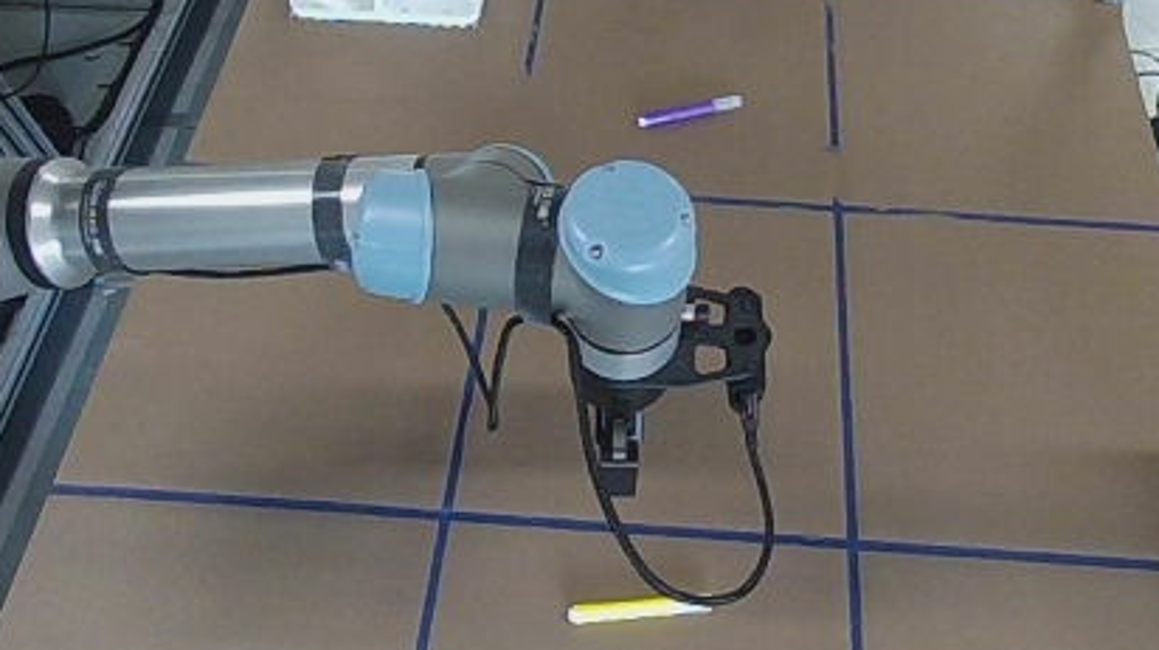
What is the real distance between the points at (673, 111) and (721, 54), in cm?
12.4
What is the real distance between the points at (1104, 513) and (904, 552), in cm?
20.7
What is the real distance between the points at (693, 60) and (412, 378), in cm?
56.1
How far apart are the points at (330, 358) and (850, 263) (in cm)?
59.0
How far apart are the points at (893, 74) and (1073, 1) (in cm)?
30.4
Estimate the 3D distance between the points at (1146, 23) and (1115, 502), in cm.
83.4
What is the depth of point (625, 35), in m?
1.405
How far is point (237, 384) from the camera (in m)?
1.106
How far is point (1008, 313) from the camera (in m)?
1.158
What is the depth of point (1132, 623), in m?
0.965
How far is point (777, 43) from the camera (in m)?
1.401
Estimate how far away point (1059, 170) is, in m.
1.275
